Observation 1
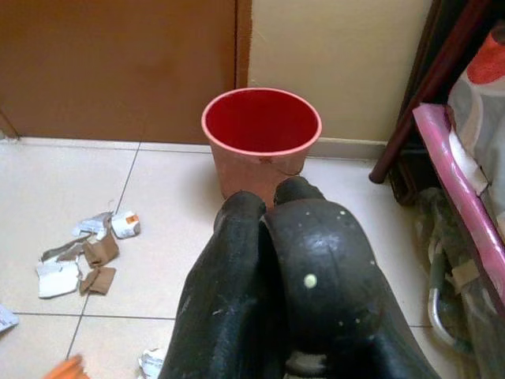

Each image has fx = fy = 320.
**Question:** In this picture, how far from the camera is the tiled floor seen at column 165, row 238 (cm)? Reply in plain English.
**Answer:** Estimated at 87.2 cm.

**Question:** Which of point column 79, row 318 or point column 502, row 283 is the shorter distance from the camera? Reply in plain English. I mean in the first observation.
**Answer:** Point column 502, row 283, I think.

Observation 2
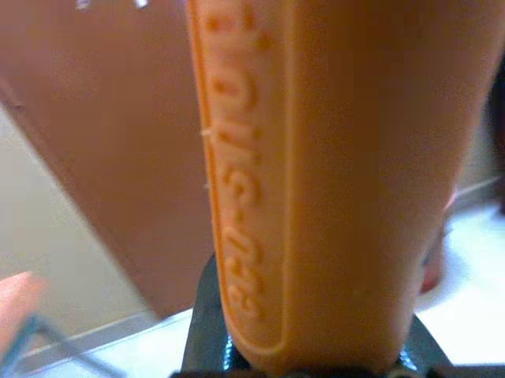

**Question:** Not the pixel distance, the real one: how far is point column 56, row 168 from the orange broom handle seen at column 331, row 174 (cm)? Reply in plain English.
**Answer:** Best guess: 100.0 cm.

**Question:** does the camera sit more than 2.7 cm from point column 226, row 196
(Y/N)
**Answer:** Y.

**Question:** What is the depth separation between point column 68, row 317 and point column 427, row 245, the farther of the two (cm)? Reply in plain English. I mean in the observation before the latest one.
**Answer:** Roughly 13.3 cm farther from the camera.

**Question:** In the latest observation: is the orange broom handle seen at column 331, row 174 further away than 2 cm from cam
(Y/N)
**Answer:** Y.

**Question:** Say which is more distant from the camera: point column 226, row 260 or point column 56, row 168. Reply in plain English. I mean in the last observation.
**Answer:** point column 56, row 168

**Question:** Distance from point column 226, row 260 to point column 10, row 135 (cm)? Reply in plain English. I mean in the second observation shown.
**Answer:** 101.9 cm

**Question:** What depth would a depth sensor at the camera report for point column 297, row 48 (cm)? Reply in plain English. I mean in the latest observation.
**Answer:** Maybe 4.2 cm.

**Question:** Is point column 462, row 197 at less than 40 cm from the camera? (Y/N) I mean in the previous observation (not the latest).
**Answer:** N.

